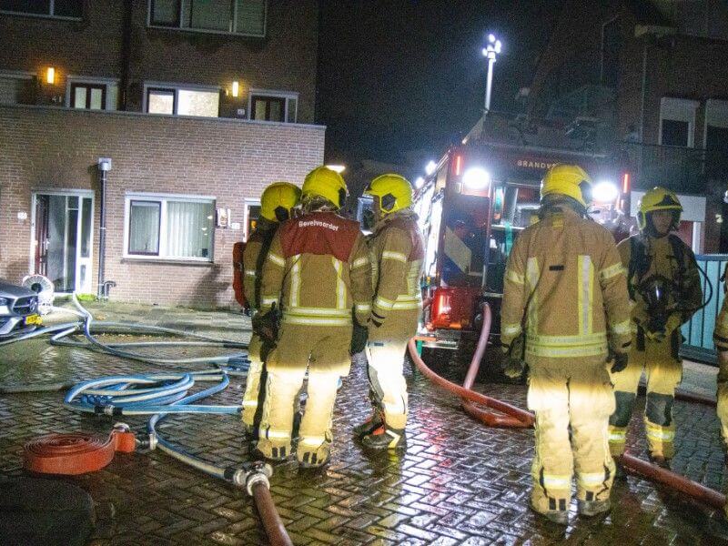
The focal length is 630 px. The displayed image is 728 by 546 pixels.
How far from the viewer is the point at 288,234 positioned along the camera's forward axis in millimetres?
4185

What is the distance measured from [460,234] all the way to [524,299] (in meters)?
3.99

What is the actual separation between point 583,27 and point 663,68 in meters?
3.90

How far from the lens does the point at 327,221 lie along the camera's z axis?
4.19m

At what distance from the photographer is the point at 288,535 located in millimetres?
3137

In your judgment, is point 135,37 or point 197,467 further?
point 135,37

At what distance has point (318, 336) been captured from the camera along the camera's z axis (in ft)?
13.6

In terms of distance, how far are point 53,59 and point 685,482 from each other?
16.3 meters

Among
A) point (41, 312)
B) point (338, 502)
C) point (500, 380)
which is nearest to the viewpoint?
point (338, 502)

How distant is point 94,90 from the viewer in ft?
51.1

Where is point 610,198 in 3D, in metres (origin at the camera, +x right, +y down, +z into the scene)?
(3.04, -0.92, 7.87)

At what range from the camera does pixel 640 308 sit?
4366mm

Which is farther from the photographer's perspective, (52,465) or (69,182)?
(69,182)

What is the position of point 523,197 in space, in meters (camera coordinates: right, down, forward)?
(2.08, -0.99, 8.29)

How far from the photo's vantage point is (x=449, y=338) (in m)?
7.41

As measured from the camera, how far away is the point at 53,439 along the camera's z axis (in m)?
3.93

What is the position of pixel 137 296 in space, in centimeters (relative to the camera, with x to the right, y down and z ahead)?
(-521, 54, 1447)

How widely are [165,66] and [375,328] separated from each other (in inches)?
518

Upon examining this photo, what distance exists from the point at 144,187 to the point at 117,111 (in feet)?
6.10

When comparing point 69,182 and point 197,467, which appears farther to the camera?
point 69,182

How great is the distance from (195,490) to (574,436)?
7.20 ft

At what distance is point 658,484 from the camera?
4.18 meters

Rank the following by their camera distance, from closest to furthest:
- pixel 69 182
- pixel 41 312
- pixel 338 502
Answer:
pixel 338 502, pixel 41 312, pixel 69 182
